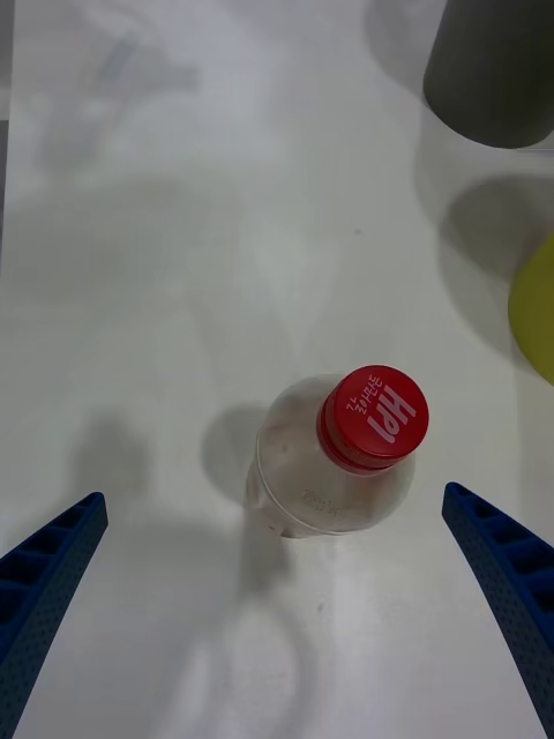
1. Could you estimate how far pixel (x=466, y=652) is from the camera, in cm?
29.9 cm
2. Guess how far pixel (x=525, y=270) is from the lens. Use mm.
390 mm
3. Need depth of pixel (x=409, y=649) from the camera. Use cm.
29.6 cm
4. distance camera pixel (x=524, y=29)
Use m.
0.369 m
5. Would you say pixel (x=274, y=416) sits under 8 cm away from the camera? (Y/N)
N
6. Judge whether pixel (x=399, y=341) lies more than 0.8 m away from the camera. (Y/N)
N
